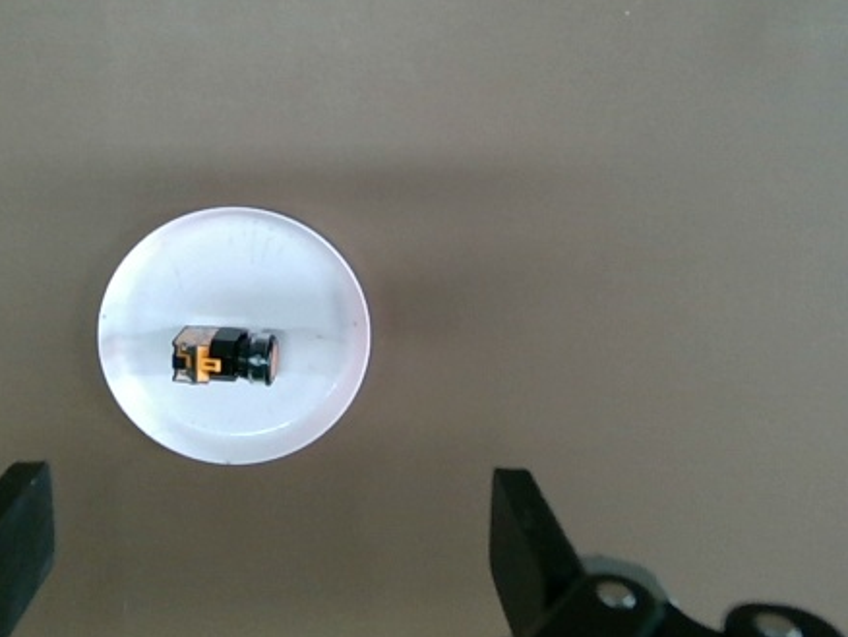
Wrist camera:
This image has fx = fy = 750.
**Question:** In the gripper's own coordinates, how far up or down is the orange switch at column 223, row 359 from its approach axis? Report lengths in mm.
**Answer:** Down 73 millimeters.

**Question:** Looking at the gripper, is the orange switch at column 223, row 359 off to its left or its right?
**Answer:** Left.

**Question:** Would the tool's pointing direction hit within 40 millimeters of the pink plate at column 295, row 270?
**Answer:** Yes.

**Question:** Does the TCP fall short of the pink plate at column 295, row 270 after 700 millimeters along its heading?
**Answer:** No.

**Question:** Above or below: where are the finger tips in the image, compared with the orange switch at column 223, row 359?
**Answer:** Below.

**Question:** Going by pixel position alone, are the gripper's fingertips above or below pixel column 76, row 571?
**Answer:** Above.

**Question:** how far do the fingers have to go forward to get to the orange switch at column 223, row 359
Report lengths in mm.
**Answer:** 322 millimeters.

